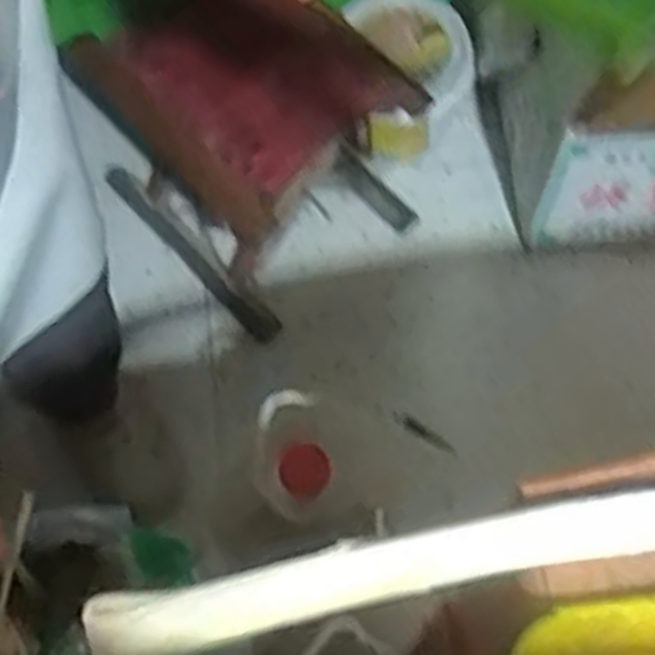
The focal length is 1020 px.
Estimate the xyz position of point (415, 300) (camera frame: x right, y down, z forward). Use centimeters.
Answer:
(10.6, -3.2, 122.9)

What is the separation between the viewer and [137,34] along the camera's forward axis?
1.055 metres

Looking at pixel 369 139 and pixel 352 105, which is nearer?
pixel 352 105

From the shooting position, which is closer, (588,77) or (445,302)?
(588,77)

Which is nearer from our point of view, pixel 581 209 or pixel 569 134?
pixel 569 134

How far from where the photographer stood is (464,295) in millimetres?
1239

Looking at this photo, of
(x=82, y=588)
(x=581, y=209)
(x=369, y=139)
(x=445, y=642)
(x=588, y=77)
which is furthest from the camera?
(x=369, y=139)

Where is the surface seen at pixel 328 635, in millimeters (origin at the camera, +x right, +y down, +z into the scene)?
(0, 232, 763)

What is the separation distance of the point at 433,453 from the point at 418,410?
0.185ft

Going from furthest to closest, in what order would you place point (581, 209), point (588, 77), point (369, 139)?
point (369, 139), point (581, 209), point (588, 77)

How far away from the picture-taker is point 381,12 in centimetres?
123.3

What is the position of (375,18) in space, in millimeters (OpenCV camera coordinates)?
(58, -368, 1237)

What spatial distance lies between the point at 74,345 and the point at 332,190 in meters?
0.405

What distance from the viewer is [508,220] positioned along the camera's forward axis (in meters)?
1.281

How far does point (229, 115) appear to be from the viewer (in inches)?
40.85

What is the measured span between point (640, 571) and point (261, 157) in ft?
2.326

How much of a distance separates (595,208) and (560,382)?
0.669 ft

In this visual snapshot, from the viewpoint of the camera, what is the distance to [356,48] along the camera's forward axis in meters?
1.058

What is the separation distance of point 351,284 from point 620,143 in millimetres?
347

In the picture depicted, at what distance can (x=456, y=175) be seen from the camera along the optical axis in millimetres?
1288

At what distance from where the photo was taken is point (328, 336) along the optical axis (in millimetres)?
1192

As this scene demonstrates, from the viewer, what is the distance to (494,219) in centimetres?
127.8

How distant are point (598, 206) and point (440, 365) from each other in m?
0.254
